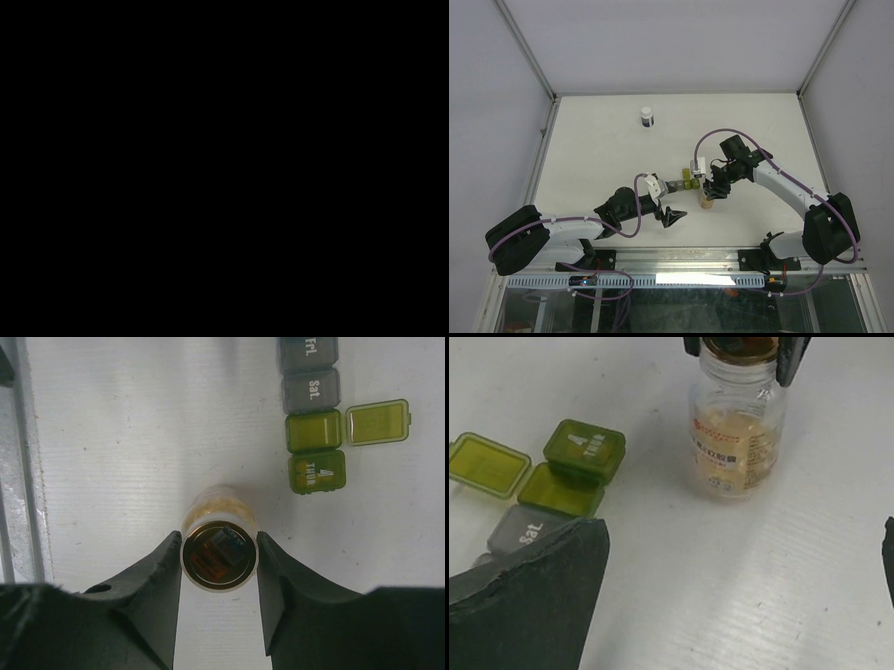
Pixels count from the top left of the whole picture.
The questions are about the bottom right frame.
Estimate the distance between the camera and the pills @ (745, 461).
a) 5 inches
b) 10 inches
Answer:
b
